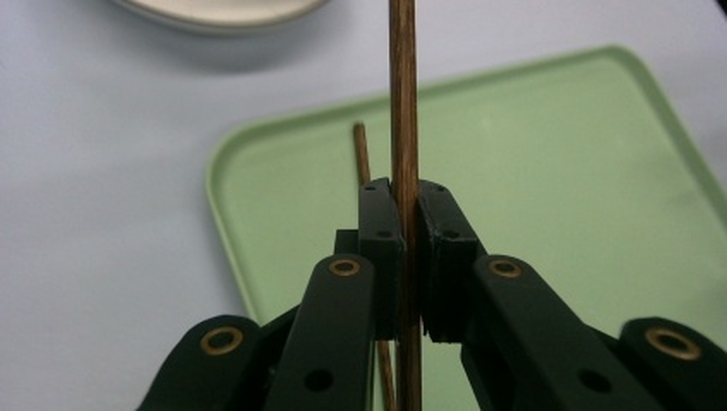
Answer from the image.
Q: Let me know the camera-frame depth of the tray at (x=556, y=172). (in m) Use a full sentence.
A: The z-distance from the camera to the tray at (x=556, y=172) is 0.271 metres.
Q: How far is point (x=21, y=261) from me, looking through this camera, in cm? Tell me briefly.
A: In camera coordinates, point (x=21, y=261) has a depth of 16.0 centimetres.
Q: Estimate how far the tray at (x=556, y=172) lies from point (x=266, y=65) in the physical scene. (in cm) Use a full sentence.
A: Point (x=266, y=65) and the tray at (x=556, y=172) sit about 21.4 centimetres from each other.
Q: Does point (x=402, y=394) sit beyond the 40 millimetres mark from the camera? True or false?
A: true
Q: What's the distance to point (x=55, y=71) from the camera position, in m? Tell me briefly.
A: The depth of point (x=55, y=71) is 0.187 metres.
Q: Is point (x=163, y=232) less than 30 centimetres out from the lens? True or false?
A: true
